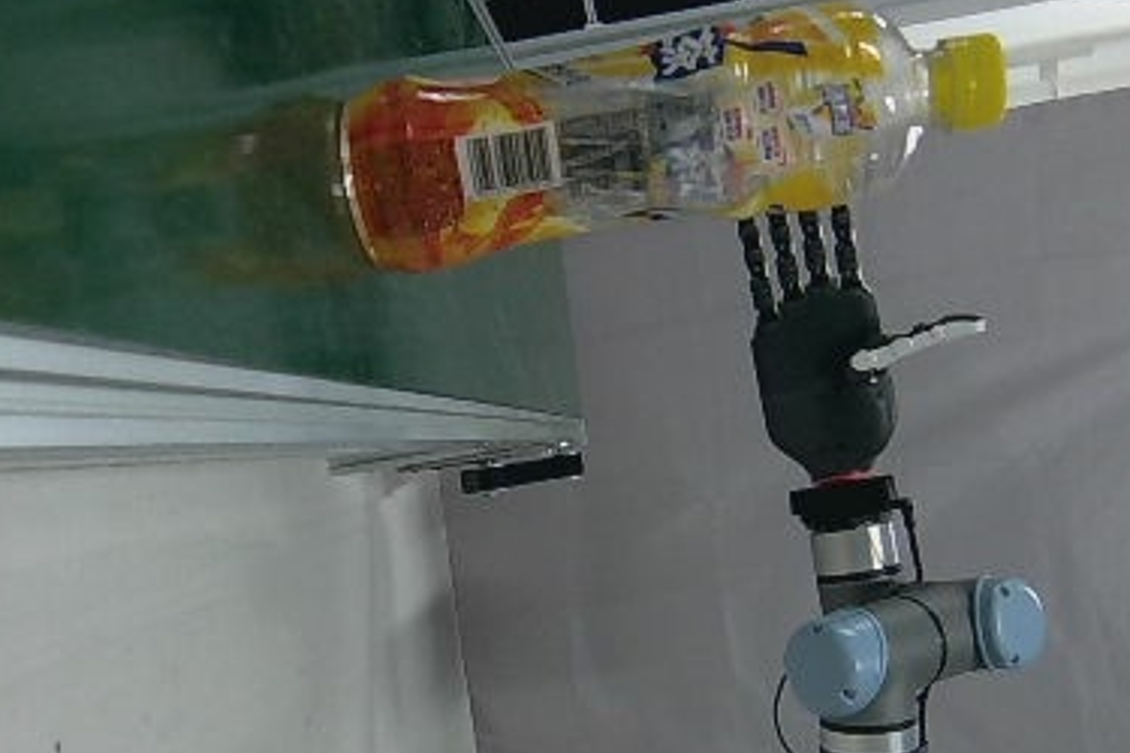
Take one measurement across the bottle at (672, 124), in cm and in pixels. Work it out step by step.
Actual size ≈ 6.0 cm
Opposite edges: (659, 42), (687, 211)
Size in pixels = sqrt((687 - 659)^2 + (211 - 42)^2) = 171 px
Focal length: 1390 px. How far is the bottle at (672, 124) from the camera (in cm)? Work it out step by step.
Depth = focal length * actual size / size in pixels = 1390 * 6.0 / 171 = 48.8 cm
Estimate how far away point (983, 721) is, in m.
1.520
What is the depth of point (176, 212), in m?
0.307
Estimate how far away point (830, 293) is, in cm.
116.1
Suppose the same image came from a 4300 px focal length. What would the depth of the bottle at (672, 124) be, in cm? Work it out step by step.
Depth = focal length * actual size / size in pixels = 4300 * 6.0 / 171 = 150.9 cm
